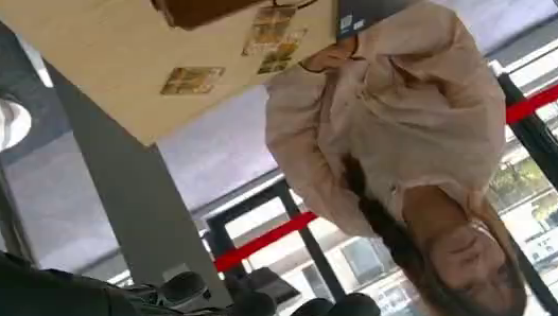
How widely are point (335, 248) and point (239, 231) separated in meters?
0.780

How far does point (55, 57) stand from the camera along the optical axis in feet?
1.475

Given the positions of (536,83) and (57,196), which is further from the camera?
(536,83)

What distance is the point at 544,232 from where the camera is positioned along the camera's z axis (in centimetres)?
339.0

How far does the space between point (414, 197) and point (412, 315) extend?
2785mm

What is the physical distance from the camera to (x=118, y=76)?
524 millimetres

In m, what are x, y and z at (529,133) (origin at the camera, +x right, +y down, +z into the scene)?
(1.865, -0.180, 3.542)

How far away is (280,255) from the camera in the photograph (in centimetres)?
371.1

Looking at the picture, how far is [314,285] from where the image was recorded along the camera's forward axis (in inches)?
141.37

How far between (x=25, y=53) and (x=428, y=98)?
3.669 ft

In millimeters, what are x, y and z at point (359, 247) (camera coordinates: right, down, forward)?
(628, 713, 3637)

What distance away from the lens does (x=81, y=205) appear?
7.802 ft

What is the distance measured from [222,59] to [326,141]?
51.6 centimetres

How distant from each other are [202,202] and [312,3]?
288.5 centimetres

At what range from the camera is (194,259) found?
3.688 feet

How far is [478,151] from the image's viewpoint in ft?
3.043

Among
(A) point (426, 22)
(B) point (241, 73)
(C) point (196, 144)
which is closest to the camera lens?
(B) point (241, 73)

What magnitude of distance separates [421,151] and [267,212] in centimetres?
272.5

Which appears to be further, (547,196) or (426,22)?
(547,196)

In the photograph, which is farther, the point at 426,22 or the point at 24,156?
the point at 24,156

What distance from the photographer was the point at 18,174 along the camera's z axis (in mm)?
1862

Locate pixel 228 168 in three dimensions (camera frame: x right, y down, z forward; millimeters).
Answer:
(-338, 70, 3035)

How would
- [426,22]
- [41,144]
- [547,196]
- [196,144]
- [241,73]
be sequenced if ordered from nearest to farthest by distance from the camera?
[241,73] → [426,22] → [41,144] → [196,144] → [547,196]
